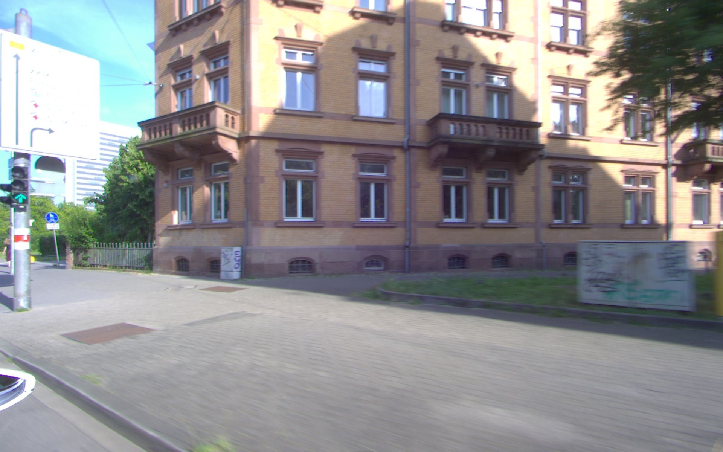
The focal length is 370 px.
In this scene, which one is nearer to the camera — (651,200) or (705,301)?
(705,301)

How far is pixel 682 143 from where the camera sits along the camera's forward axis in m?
17.6

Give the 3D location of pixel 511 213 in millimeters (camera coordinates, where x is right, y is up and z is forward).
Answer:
(6094, 782, 15037)

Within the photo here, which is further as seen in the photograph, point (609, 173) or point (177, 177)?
point (609, 173)

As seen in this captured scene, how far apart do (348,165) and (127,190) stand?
32.4 metres

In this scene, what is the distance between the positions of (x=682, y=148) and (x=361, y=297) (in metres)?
18.6

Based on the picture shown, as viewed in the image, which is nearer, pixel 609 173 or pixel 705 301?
pixel 705 301

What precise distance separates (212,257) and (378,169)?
267 inches

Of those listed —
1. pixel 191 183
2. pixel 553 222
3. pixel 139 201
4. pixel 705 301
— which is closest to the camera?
pixel 705 301

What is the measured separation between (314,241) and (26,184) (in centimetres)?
8902

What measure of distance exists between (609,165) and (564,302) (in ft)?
44.2

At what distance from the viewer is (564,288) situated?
8.23m

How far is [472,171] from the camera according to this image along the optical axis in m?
14.5

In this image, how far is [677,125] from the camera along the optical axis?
8.00 meters

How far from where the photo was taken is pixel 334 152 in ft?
43.1

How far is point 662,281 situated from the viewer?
564 cm

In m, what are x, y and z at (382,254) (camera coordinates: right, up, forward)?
(0.76, -0.76, 13.51)

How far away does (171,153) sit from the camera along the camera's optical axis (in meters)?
14.5

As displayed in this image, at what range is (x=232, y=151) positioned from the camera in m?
12.4

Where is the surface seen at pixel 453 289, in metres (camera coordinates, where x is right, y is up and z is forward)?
(1.95, -1.16, 7.85)

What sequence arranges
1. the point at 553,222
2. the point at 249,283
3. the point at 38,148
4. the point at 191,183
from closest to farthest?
1. the point at 38,148
2. the point at 249,283
3. the point at 191,183
4. the point at 553,222

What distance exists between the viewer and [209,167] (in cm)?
1359

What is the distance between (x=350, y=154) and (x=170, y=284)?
7.16 m
